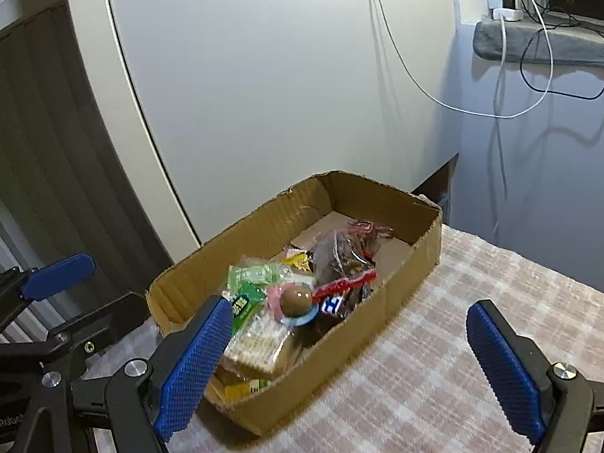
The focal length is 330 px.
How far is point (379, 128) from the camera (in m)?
0.537
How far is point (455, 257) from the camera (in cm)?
33.7
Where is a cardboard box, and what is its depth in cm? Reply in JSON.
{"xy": [313, 206], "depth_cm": 40.7}
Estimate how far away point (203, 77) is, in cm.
30.1
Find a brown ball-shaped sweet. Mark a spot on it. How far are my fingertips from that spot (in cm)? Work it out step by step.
Where the fingertips would meet: pixel (350, 305), depth: about 12.9 cm
Brown ball-shaped sweet: pixel (296, 300), depth: about 26.0 cm
Ahead = object depth - fingertip depth = 26.0 - 12.9 = 13.1 cm
Right of the fingertips: about -4.3 cm
Down from the fingertips: about 3.4 cm
Total distance = sqrt(ahead^2 + right^2 + down^2) = sqrt(13.1^2 + (-4.3)^2 + 3.4^2) = 14.2 cm
